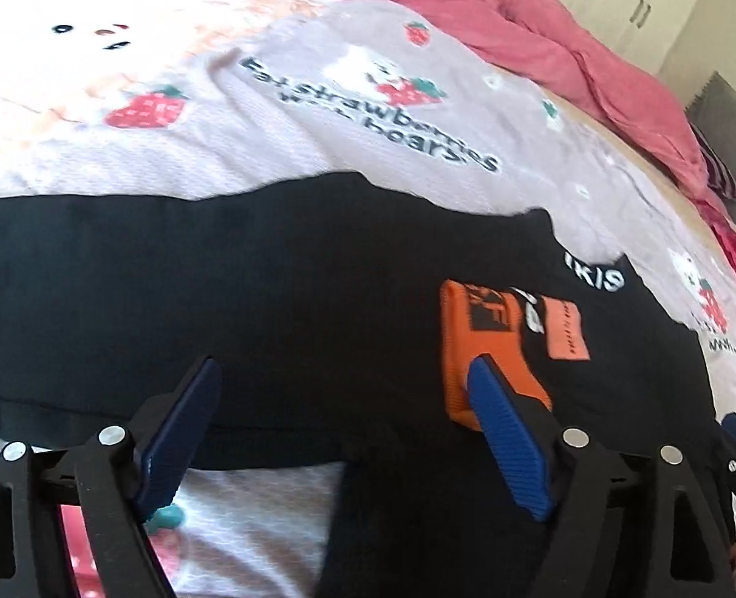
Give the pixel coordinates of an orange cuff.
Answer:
(492, 348)

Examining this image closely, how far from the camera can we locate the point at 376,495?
132 millimetres

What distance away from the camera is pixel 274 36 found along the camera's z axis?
0.368m

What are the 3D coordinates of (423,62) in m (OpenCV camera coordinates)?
(0.087, -0.339, 0.459)

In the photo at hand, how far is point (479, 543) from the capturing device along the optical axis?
0.131 m

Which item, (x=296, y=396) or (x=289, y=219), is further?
(x=289, y=219)

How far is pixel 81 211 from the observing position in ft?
0.489

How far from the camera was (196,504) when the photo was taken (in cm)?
10.8

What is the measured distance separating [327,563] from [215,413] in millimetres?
71

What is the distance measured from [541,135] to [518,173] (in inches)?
7.17

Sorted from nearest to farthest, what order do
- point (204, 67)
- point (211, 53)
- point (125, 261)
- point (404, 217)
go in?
point (125, 261), point (404, 217), point (204, 67), point (211, 53)

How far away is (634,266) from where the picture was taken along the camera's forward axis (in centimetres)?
35.3

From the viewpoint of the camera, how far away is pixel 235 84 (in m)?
0.257

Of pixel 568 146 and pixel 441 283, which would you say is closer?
pixel 441 283

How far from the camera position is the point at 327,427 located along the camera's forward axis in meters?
0.138

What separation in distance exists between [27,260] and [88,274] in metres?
0.040

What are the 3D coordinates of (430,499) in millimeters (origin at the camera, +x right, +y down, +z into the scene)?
(26, 82, 136)

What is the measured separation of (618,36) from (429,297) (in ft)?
9.662
